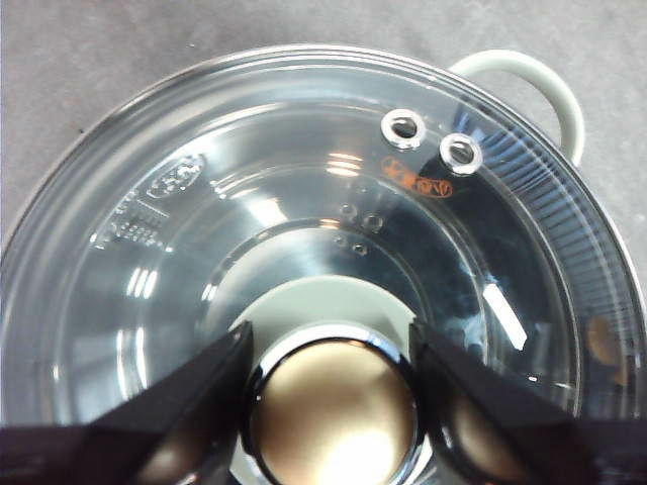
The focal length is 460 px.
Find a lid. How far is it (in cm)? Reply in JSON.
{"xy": [266, 169], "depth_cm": 18.7}
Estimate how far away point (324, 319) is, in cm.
11.9
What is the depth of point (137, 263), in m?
0.18
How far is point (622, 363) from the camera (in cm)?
16.7
